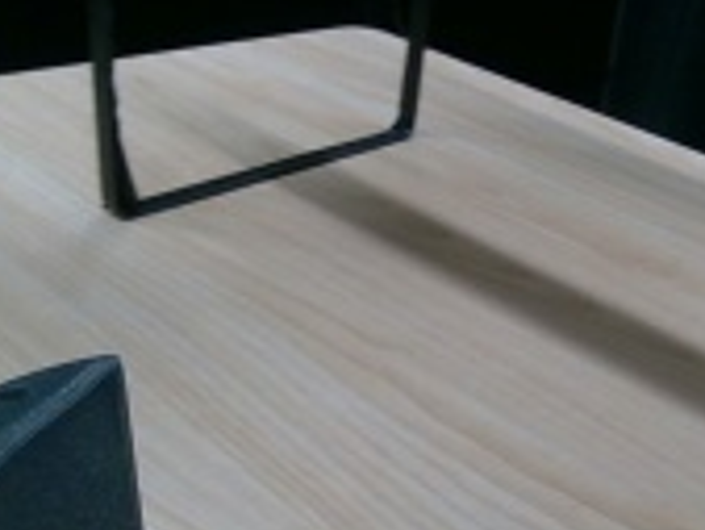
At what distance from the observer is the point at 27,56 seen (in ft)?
4.367

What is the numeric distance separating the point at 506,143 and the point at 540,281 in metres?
0.168

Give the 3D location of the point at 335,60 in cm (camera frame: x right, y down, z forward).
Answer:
(-0.8, -14.6, 67.0)

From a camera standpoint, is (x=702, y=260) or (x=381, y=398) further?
(x=702, y=260)

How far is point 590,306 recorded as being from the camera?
39.0 cm

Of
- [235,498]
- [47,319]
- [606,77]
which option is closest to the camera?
[235,498]

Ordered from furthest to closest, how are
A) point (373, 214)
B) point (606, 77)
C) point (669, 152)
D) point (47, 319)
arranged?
1. point (606, 77)
2. point (669, 152)
3. point (373, 214)
4. point (47, 319)

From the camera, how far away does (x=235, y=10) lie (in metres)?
1.487

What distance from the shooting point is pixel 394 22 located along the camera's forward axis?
1.620 meters

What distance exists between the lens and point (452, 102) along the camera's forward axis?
0.615m

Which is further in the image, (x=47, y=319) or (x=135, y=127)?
(x=135, y=127)

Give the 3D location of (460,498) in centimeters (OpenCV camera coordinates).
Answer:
(3.5, 7.3, 28.0)

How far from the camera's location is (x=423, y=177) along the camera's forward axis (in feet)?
1.637

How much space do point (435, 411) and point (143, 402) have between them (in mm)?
98

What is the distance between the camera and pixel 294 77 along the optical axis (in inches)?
24.76

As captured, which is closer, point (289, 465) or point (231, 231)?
point (289, 465)

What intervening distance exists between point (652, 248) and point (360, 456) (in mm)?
226

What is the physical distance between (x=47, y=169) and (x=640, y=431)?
0.309 m

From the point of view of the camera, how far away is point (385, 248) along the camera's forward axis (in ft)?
1.393

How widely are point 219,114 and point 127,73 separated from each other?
85 millimetres

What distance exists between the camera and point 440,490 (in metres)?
0.282

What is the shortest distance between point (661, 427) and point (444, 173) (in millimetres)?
227

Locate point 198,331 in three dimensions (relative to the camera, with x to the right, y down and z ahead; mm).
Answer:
(-56, 26, 352)
